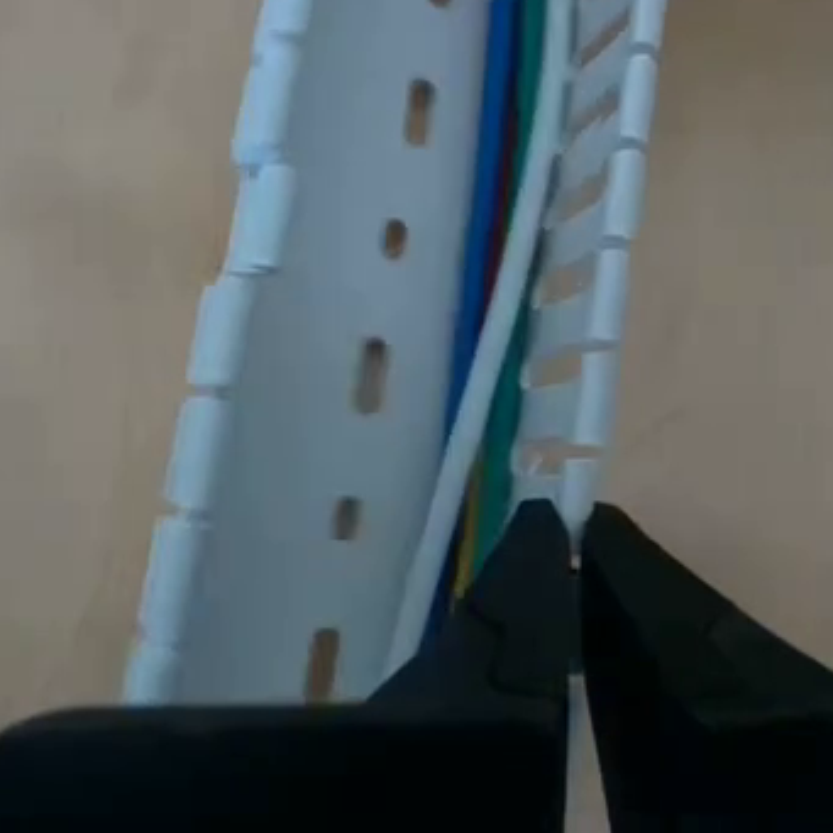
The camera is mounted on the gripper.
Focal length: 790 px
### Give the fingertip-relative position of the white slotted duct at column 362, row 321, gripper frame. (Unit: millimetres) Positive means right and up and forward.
[-36, +21, +38]

